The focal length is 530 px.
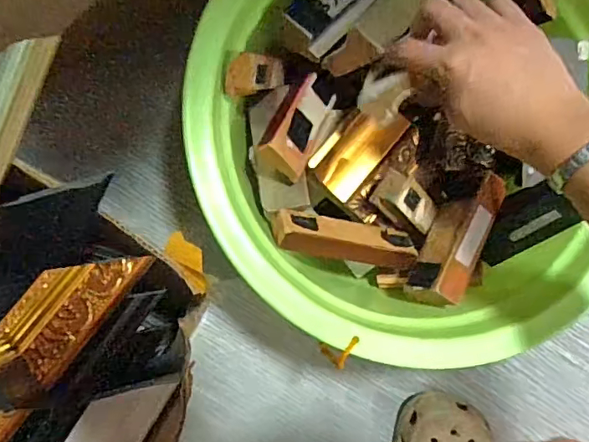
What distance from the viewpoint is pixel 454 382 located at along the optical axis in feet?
1.960

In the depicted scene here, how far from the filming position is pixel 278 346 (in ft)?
1.907

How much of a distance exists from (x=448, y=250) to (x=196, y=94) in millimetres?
251

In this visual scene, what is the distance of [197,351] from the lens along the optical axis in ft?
1.849

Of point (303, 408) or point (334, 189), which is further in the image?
point (303, 408)

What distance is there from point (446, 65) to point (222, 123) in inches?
7.19

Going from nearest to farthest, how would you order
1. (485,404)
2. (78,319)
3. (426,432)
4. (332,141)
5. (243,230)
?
(78,319), (243,230), (332,141), (426,432), (485,404)

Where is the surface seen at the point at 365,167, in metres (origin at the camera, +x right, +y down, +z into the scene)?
(0.066, -0.050, 0.494)

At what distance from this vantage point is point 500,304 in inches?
18.13

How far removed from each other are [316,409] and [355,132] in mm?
306

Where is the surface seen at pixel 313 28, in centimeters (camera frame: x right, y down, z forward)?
(1.6, -16.5, 45.3)

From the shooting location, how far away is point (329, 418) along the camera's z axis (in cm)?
58.1

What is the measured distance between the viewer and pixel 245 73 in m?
0.430

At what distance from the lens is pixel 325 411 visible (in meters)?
0.581

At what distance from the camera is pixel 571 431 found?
603 mm

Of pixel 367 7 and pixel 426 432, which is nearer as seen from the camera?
pixel 367 7

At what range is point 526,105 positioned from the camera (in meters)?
0.356

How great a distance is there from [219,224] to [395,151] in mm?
191

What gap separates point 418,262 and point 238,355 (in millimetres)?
226

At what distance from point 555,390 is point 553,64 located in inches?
16.04

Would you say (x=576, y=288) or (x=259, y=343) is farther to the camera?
(x=259, y=343)

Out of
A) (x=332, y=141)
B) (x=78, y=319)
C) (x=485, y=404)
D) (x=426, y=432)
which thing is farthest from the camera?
(x=485, y=404)

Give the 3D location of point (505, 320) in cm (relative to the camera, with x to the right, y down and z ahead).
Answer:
(17.8, 8.4, 44.5)
